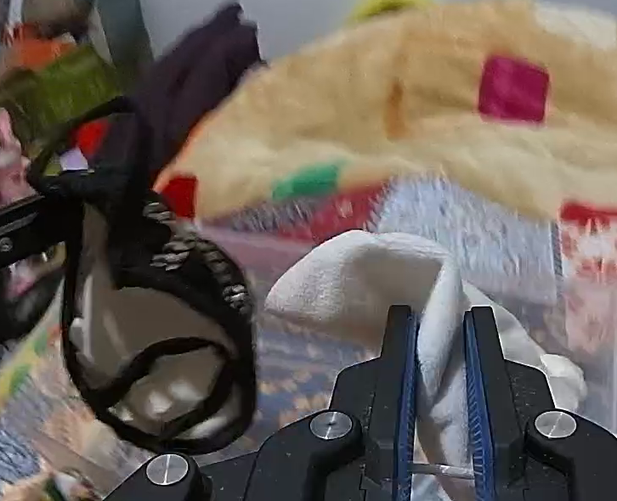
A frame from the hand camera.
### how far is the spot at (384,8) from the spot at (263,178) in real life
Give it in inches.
Roughly 38.9in.

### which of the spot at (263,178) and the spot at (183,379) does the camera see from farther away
The spot at (263,178).

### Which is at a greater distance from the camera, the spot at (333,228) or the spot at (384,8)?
The spot at (384,8).

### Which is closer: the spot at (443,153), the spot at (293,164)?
The spot at (443,153).

